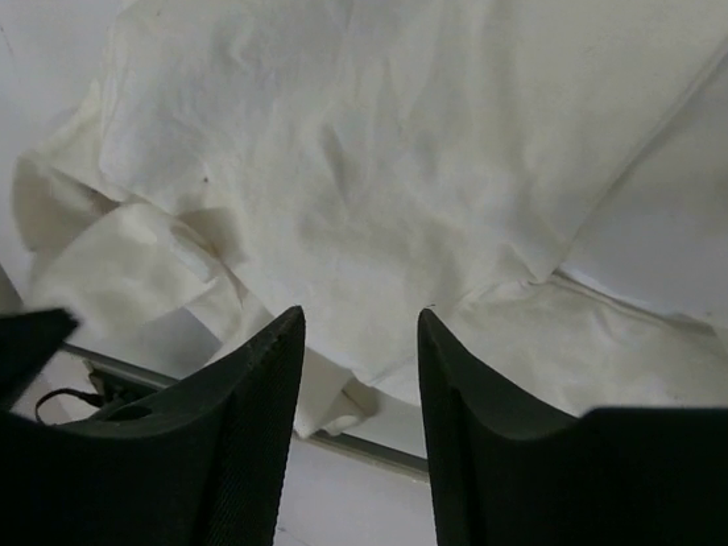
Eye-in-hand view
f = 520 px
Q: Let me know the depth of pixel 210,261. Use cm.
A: 23.5
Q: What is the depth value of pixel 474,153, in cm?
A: 19.0
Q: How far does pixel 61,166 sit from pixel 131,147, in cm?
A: 14.5
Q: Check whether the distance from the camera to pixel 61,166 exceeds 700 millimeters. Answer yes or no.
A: No
